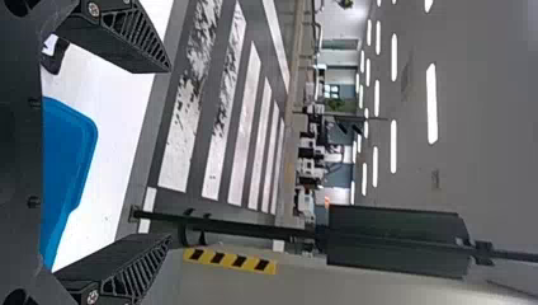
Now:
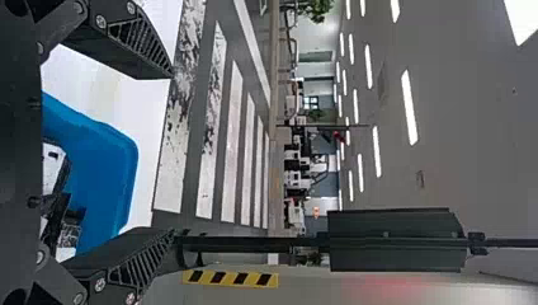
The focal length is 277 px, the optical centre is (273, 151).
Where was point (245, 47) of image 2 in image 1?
[266, 29]
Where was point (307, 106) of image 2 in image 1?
[327, 94]
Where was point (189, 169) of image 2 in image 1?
[198, 149]
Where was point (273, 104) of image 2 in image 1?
[291, 90]
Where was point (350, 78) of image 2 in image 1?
[374, 68]
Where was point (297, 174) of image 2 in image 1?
[310, 163]
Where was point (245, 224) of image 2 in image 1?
[252, 208]
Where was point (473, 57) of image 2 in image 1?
[508, 54]
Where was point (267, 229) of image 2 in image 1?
[274, 214]
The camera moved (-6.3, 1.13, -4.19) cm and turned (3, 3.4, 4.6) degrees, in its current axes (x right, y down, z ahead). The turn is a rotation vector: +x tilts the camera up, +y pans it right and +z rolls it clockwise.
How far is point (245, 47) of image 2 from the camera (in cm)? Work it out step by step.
Match in image 1: (266, 29)
Lens distortion: small
Corrected for the turn = (266, 29) rotated by (-3, -3.4, -4.6) degrees = (241, 47)
Shift in x = 241 - 245 = -4 px, too small to triangulate
Depth by eye ≈ 460.8 cm
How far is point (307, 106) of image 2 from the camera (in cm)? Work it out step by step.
Match in image 1: (327, 94)
Lens distortion: small
Corrected for the turn = (327, 94) rotated by (-3, -3.4, -4.6) degrees = (306, 106)
Shift in x = 306 - 307 = -1 px, too small to triangulate
Depth by eye ≈ 1127.0 cm
